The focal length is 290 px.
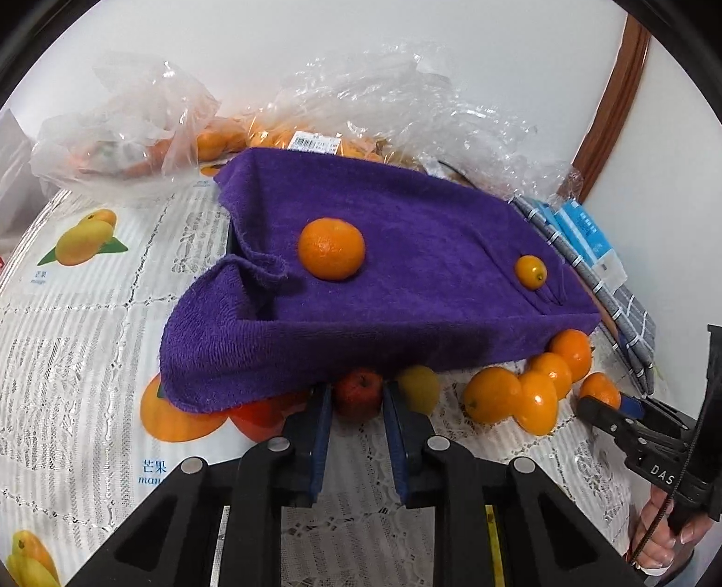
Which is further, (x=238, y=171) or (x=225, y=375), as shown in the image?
(x=238, y=171)

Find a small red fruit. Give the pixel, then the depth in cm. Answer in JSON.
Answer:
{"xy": [358, 394], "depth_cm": 10.9}

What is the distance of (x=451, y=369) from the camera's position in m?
0.15

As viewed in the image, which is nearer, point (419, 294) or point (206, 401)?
point (206, 401)

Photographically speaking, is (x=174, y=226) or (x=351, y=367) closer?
(x=351, y=367)

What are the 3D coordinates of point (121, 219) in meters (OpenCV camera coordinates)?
(-0.193, -0.065, 0.165)

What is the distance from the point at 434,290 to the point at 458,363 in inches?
2.55

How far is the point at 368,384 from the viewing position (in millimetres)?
113

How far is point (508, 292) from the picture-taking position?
0.23 metres

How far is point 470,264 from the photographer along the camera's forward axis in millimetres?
245

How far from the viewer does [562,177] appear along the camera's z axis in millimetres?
545

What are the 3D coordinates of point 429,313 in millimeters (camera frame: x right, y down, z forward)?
(44, 13, 182)

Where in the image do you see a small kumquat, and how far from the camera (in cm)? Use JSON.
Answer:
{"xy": [530, 272], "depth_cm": 23.6}

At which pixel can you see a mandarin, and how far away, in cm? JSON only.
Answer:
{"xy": [330, 248], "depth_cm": 15.9}

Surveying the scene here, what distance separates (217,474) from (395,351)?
0.09 metres

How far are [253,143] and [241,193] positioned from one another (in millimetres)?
180

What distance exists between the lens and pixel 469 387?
0.14 meters

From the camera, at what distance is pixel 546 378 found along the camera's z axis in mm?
139

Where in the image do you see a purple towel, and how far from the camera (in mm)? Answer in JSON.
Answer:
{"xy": [408, 254], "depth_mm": 222}

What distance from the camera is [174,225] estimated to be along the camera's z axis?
6.99 inches

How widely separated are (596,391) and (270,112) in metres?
0.45

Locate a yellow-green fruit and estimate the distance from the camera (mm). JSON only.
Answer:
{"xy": [419, 389], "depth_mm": 121}
